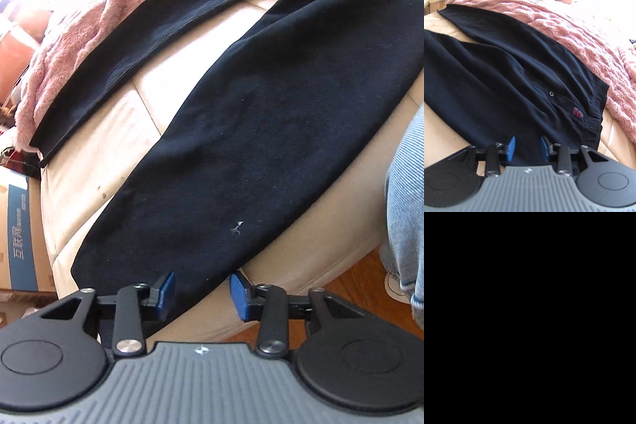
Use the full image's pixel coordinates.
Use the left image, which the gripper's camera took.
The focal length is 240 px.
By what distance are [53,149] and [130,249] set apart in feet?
0.82

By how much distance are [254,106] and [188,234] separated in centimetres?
10.8

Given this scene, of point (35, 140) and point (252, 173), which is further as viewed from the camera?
point (35, 140)

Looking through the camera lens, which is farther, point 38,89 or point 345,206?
point 38,89

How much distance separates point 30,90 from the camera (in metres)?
0.33

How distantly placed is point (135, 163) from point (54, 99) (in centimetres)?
24.8

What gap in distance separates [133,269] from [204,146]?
11.1 cm

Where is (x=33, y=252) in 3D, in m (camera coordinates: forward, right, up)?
(0.823, -0.759, -0.171)

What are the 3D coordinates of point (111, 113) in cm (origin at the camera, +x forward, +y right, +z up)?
(27.6, -12.9, 12.8)

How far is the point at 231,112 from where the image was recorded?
17.6 cm

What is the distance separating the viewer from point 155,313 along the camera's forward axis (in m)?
0.09

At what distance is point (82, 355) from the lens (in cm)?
4.9

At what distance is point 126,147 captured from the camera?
0.24 metres

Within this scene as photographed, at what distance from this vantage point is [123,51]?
288 mm

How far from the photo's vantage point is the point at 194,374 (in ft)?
0.16

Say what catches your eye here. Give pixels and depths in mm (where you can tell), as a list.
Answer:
- cream leather sofa seat [96,152]: 266 mm
- wooden floor [359,293]

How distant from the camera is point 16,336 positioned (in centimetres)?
4.8

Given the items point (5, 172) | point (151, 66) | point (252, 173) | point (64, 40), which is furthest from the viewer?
point (5, 172)
